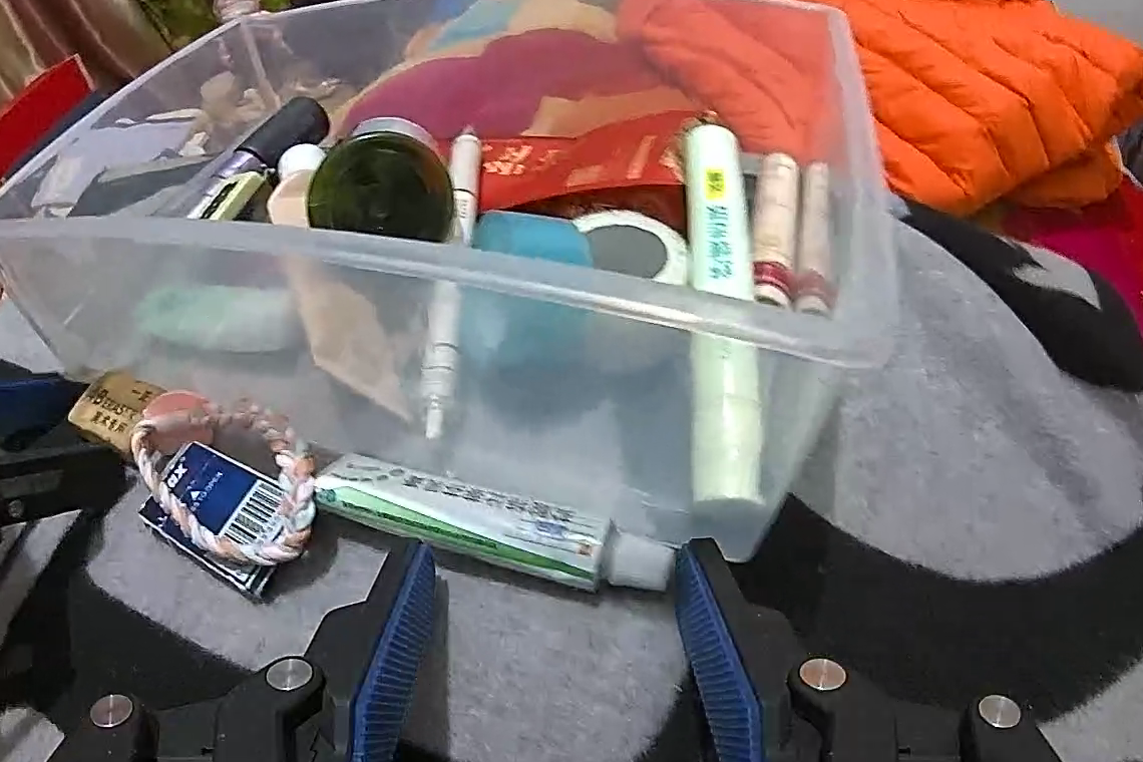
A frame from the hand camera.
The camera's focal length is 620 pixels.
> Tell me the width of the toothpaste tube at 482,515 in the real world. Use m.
Approx. 0.014 m.
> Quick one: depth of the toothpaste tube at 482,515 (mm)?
Approx. 122 mm.
